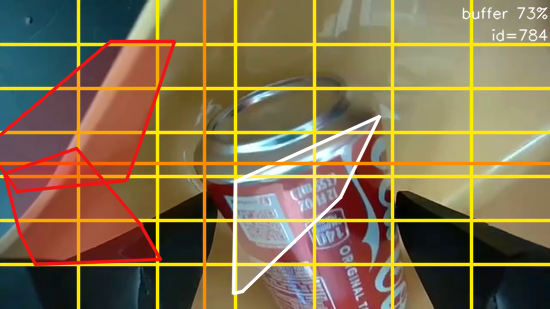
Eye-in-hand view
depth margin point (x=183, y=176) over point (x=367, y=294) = 35 mm.
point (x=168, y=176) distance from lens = 131 mm.
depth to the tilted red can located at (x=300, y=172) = 76 mm.
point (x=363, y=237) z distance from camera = 91 mm.
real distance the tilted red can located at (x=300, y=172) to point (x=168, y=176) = 80 mm.
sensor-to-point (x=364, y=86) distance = 121 mm.
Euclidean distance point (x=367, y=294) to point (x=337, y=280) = 16 mm.
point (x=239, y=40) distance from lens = 107 mm.
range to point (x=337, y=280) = 93 mm.
